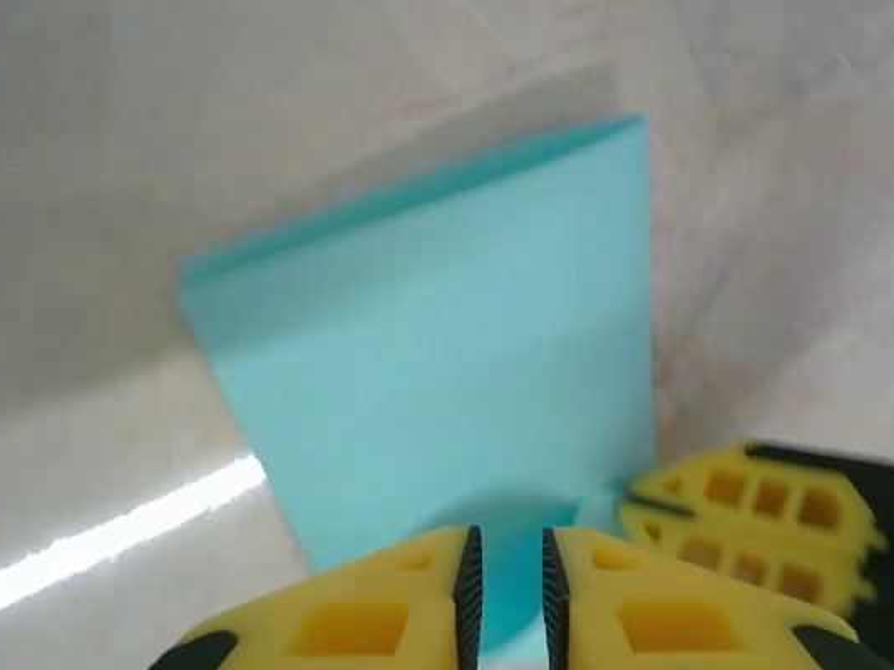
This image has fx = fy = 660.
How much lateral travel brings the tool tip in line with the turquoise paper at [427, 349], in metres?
left 0.017
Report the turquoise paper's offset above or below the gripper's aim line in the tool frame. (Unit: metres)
up 0.006
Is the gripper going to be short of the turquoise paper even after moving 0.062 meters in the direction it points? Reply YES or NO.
NO.
